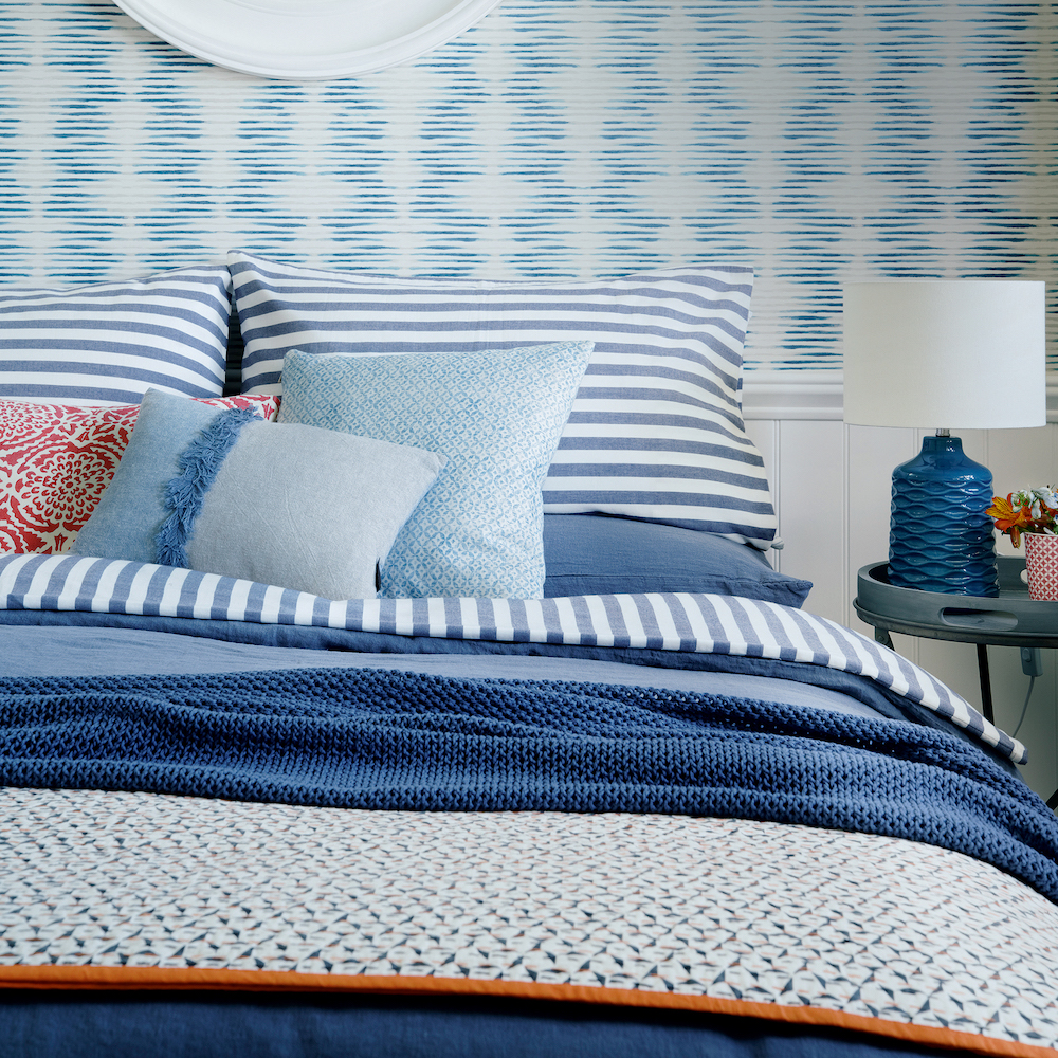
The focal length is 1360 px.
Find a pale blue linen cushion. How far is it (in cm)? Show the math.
Location: (256, 498)
Endpoints: (107, 489), (412, 508)
Span in pixels = sqrt((412 - 107)**2 + (508 - 489)**2) = 306 px
Actual span ~ 35.7 cm
Distance = focal length * actual span / span in pixels = 1360 * 35.7 / 306 = 158.7 cm
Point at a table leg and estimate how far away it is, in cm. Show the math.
Location: (985, 682)
Endpoints: (981, 643), (990, 723)
Span in pixels = sqrt((990 - 981)**2 + (723 - 643)**2) = 81 px
Actual span ~ 11.6 cm
Distance = focal length * actual span / span in pixels = 1360 * 11.6 / 81 = 194.8 cm
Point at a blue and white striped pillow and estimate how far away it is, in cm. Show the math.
Location: (622, 393)
Endpoints: (229, 266), (758, 452)
Span in pixels = sqrt((758 - 229)**2 + (452 - 266)**2) = 561 px
Actual span ~ 82.9 cm
Distance = focal length * actual span / span in pixels = 1360 * 82.9 / 561 = 201.0 cm
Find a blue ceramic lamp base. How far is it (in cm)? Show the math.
Location: (942, 522)
Endpoints: (935, 437), (948, 594)
Span in pixels = sqrt((948 - 935)**2 + (594 - 437)**2) = 158 px
Actual span ~ 21.7 cm
Distance = focal length * actual span / span in pixels = 1360 * 21.7 / 158 = 186.8 cm
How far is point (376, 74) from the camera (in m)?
2.263
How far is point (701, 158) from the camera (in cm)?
226.2
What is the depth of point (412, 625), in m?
1.431
